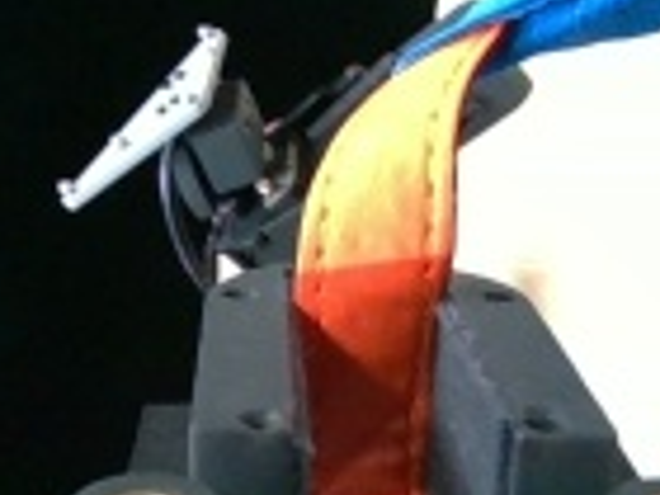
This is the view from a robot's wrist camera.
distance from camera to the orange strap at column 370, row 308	0.4 ft
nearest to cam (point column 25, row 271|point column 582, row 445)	Point column 582, row 445
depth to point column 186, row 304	4.2 ft
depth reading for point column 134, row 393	4.2 ft
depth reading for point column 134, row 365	4.2 ft
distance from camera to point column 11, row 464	4.2 ft
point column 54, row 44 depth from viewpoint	3.8 ft
